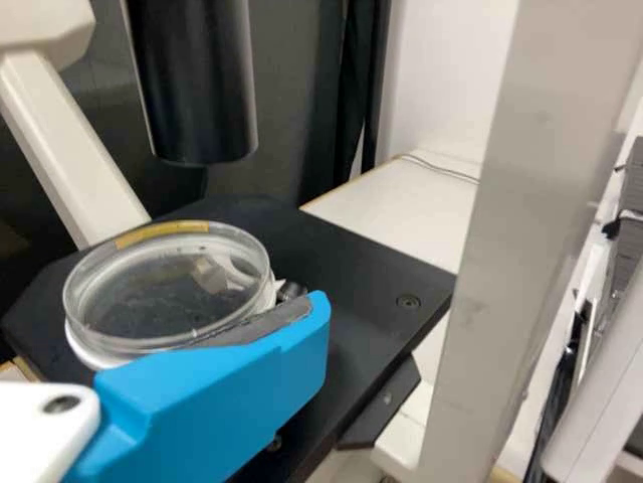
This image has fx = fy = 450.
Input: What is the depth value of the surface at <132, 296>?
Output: 8.6 inches
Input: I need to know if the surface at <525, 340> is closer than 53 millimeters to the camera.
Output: no
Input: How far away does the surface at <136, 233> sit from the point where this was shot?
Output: 9.5 inches
